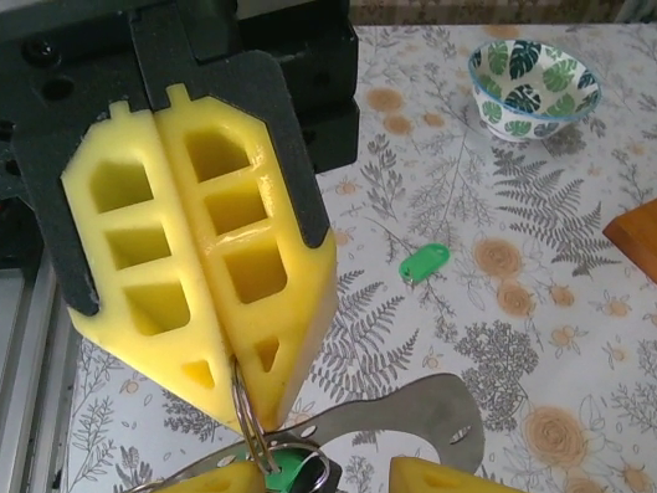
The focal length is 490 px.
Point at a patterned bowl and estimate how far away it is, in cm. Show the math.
Pixel: (534, 86)
Endpoints: (473, 92), (599, 85)
Span in pixels = sqrt((599 - 473)^2 + (92 - 85)^2) = 126 px
True span: about 12.2 cm
Depth = focal length * true span / span in pixels = 490 * 12.2 / 126 = 47.4 cm
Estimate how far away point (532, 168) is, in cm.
45.9
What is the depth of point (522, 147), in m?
0.475
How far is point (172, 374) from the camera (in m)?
0.087
